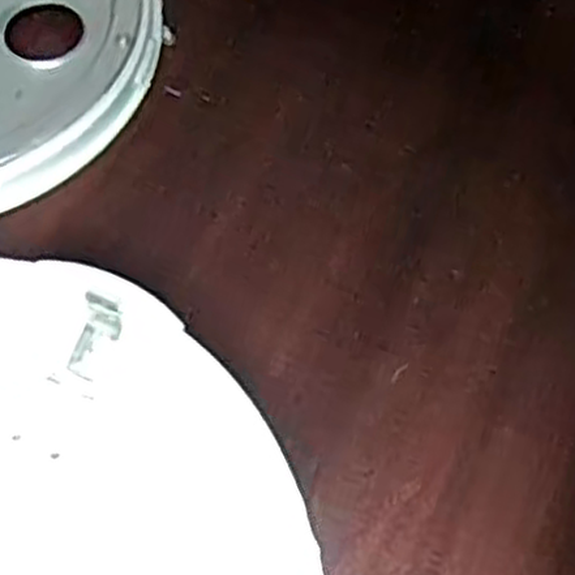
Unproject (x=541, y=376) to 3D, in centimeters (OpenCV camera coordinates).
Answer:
(9.5, 3.2, 35.3)

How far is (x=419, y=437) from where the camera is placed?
32.7cm

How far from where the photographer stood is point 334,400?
0.328 meters

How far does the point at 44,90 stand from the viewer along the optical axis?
1.208 ft

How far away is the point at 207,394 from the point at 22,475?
0.197ft

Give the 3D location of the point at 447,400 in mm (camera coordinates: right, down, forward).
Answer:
(57, 39, 335)

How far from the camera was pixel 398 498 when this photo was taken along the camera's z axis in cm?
31.9

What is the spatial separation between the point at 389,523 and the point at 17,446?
0.122 m

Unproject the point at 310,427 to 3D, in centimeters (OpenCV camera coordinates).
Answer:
(0.8, 4.7, 32.4)

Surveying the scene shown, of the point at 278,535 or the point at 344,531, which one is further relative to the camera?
the point at 344,531

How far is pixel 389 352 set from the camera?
0.342 m

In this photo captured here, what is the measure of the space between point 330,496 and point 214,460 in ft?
0.176

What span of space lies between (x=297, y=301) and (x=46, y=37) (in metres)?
0.159

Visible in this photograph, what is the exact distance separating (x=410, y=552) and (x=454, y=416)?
0.048 m

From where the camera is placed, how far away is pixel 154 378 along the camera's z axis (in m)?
0.291

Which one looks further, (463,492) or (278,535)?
(463,492)

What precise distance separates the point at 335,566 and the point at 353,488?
25 millimetres

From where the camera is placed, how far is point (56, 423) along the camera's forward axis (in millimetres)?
290

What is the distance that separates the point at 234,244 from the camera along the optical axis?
364 millimetres

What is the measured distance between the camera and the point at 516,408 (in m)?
0.340
